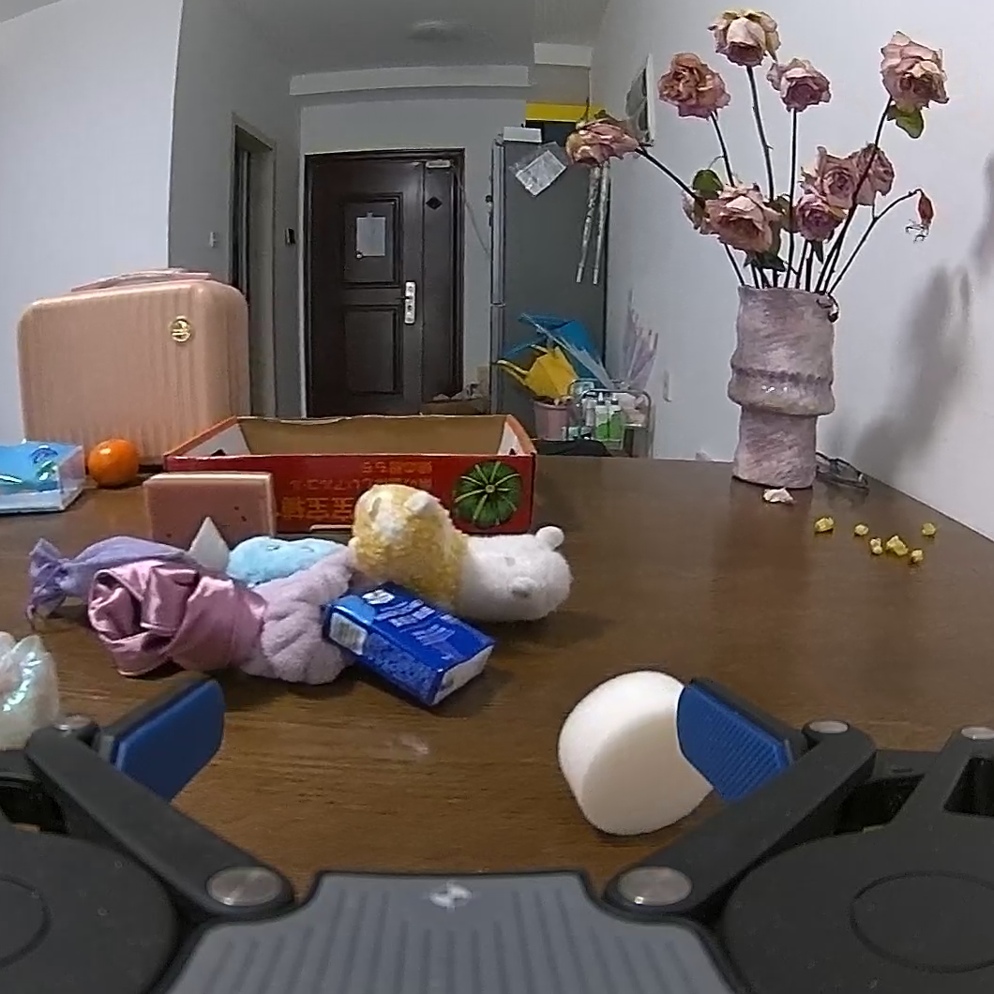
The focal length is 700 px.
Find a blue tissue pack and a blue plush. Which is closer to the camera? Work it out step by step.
Blue tissue pack: pixel (416, 646), depth ≈ 33.6 cm
Blue plush: pixel (265, 558), depth ≈ 43.2 cm
Depths: 33.6 < 43.2
Answer: blue tissue pack
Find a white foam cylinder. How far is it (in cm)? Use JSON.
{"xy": [625, 769], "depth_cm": 23.2}
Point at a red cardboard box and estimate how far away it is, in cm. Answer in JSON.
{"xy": [474, 464], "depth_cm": 57.6}
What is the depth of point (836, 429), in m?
0.98
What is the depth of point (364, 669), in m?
0.37
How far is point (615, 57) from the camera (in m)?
2.60
